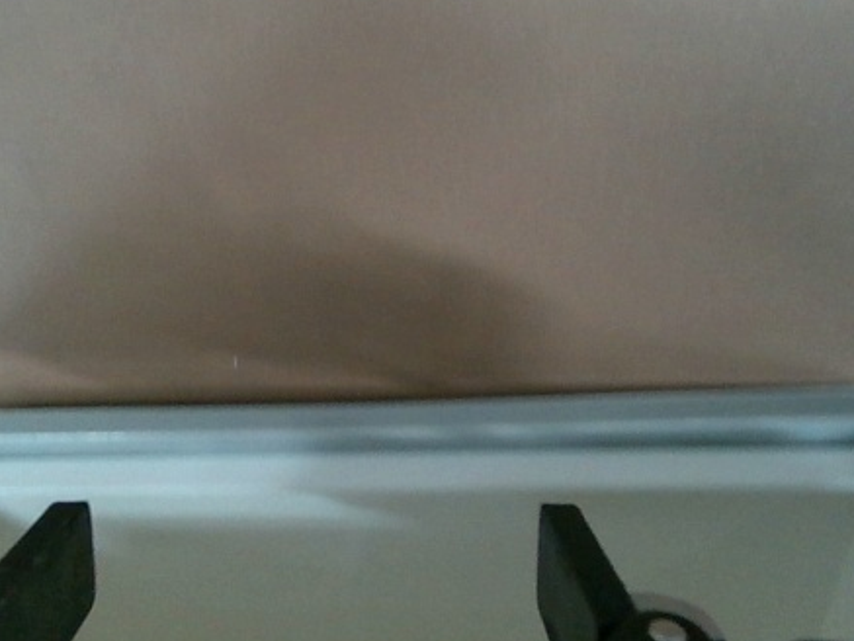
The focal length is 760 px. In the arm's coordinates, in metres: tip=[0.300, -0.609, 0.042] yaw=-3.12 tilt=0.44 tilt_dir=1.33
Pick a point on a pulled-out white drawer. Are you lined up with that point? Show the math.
Pulled-out white drawer: pixel (395, 427)
Going straight down, the gripper lands at: (316, 546)
Error right in the picture ≈ 0.014 m
Error up in the picture ≈ 0.002 m
Picture right, in the arm's axes = (cos(yaw), sin(yaw)) = (cos(-3.12), sin(-3.12)) = (-1.000, -0.022)
Picture up, in the arm's axes = (-sin(yaw), cos(yaw)) = (0.022, -1.000)
Move = error right · picture right + error up · picture up = 0.014 · (-1.000, -0.022) + 0.002 · (0.022, -1.000) = (-0.014, -0.002) m
Target = tip + move = (0.300, -0.609) + (-0.014, -0.002) = (0.286, -0.611) m
Distance to move = √((-0.014)² + (-0.002)²) = 0.014 m
Lined up (within 0.02 m)? 0.014 < 0.02, so yes
